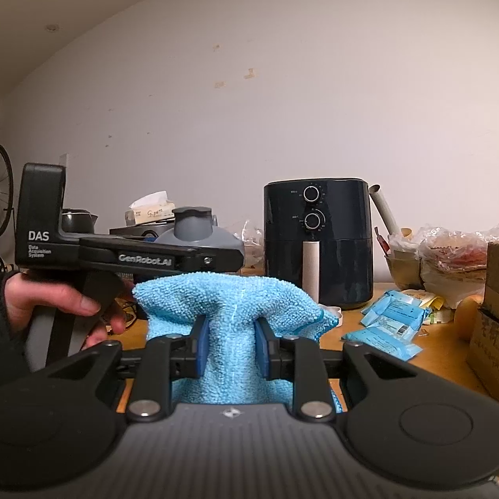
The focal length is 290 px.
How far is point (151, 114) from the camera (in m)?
1.27
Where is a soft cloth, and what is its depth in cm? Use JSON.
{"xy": [232, 302], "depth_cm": 12.2}
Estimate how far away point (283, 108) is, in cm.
104.2
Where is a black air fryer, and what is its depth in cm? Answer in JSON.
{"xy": [318, 223], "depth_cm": 59.2}
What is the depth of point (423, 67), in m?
0.80
